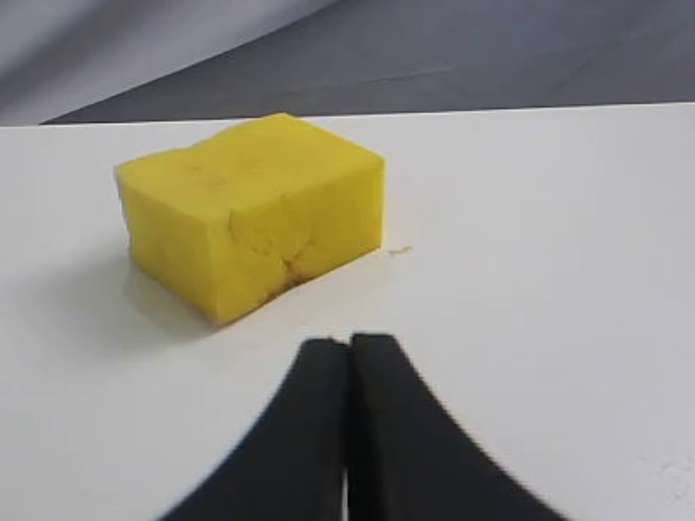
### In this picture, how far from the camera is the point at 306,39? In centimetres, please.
About 122.2 cm.

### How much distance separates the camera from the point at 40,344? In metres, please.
Approximately 0.447 m.

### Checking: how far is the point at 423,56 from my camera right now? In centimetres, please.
The depth is 125.8 cm.

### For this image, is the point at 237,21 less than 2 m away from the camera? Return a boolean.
true

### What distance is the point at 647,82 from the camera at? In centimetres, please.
132.5 cm.

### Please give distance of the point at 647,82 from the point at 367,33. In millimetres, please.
Best guess: 451 mm.

